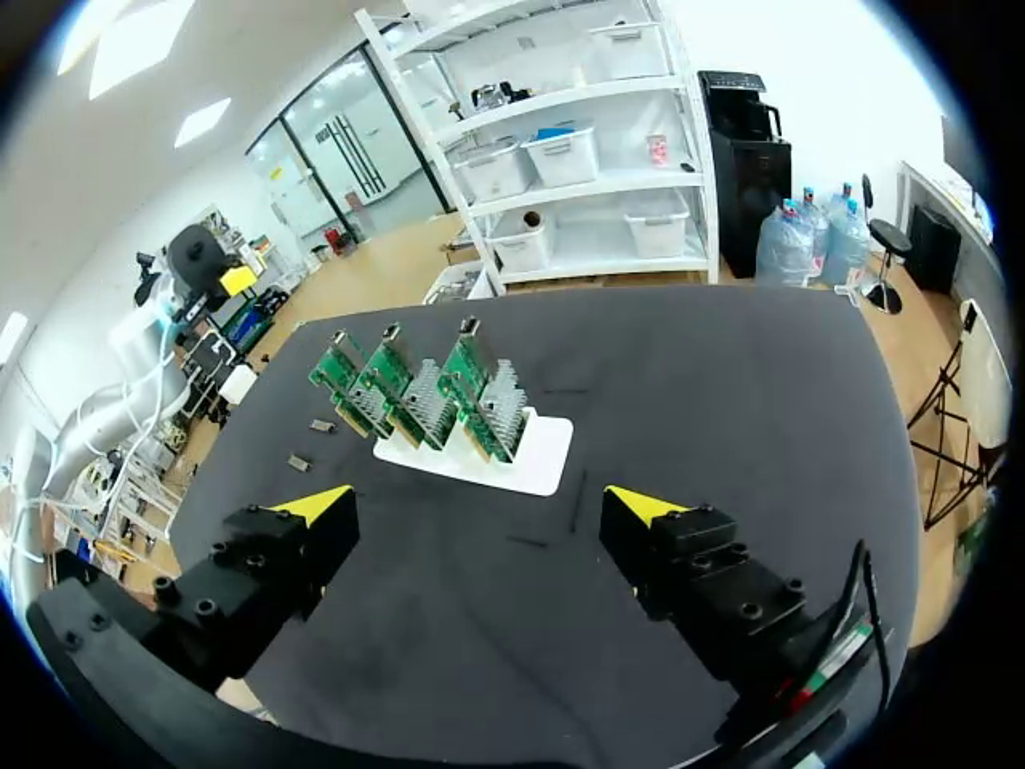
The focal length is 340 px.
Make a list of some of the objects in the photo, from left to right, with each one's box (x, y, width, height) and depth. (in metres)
green circuit board: [309, 330, 83, 107], 0.301 m
white plastic stand: [373, 407, 200, 90], 0.299 m
green circuit board: [439, 317, 75, 146], 0.227 m
clear plastic bin: [453, 138, 82, 64], 1.265 m
white storage shelf: [469, 168, 234, 48], 1.136 m
clear plastic bin: [487, 211, 67, 63], 1.555 m
white storage shelf: [501, 219, 207, 65], 1.528 m
clear plastic bin: [522, 125, 77, 62], 1.124 m
clear plastic bin: [625, 191, 65, 69], 1.213 m

